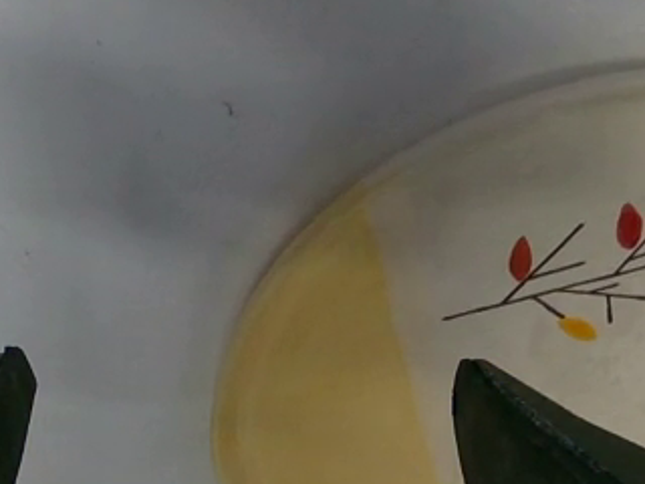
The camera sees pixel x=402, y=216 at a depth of 0.192 m.
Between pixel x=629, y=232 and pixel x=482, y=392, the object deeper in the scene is pixel x=629, y=232.
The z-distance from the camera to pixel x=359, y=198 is 0.187 m.
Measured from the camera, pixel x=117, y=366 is 0.212 m away.
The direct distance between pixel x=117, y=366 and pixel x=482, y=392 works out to 0.116 m.
